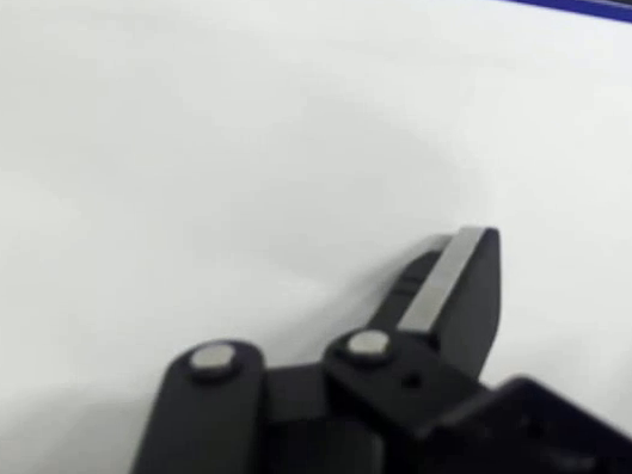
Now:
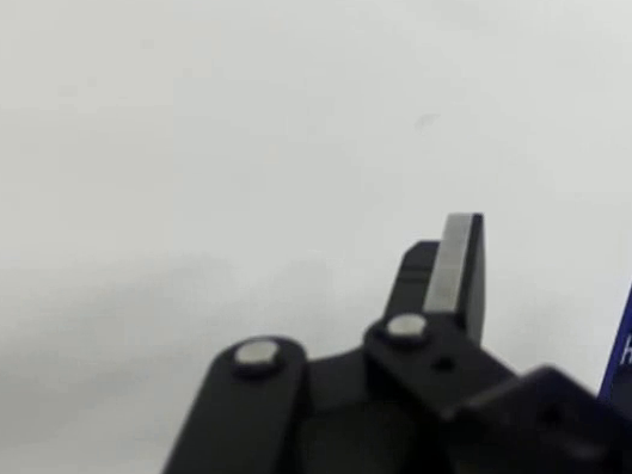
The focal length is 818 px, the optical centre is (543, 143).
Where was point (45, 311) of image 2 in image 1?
out of view
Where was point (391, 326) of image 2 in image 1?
on the gripper
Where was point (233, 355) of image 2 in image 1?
on the gripper
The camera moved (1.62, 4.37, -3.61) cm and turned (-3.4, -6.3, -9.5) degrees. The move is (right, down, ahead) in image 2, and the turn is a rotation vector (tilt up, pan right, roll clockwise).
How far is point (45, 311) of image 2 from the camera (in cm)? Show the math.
Same point in image 1: out of view, so can't triangulate
Estimated depth ≈ 16.1 cm
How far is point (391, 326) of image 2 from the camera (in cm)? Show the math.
Same point in image 1: it moves with the camera, so can't triangulate
Estimated depth ≈ 11.2 cm
